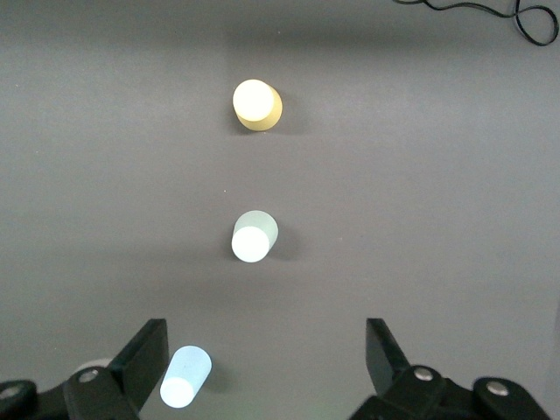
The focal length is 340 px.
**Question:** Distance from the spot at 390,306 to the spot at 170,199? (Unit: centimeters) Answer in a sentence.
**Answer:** A string stretched from the spot at 170,199 to the spot at 390,306 would measure 43.5 centimeters.

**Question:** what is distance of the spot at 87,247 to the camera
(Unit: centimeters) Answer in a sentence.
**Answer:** Seen from the camera, the spot at 87,247 lies at a depth of 60.6 centimeters.

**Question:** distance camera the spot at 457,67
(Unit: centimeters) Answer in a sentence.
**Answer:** Along the camera's viewing axis, the spot at 457,67 is 53.6 centimeters out.

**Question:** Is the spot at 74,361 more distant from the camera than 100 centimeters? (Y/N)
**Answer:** N

